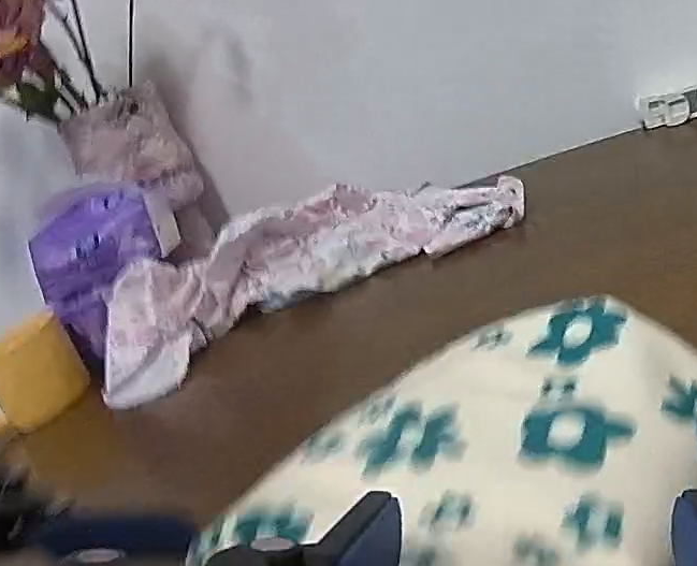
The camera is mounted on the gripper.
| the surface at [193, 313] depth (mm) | 685 |
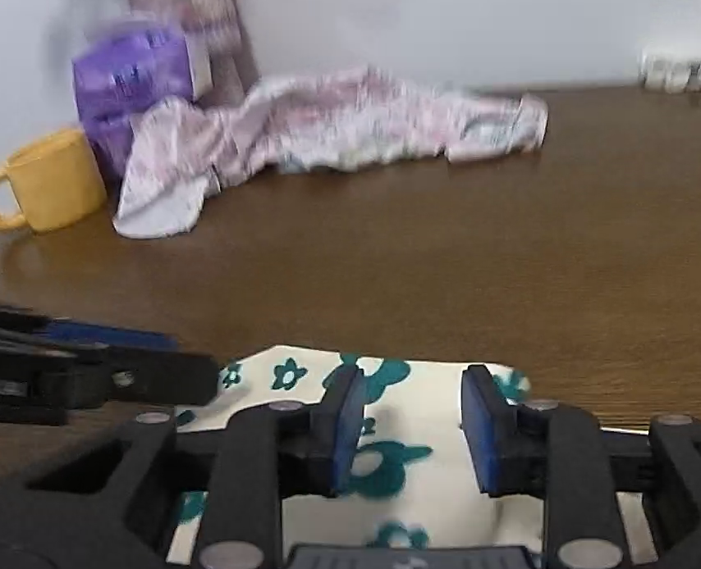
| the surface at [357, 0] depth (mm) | 687 |
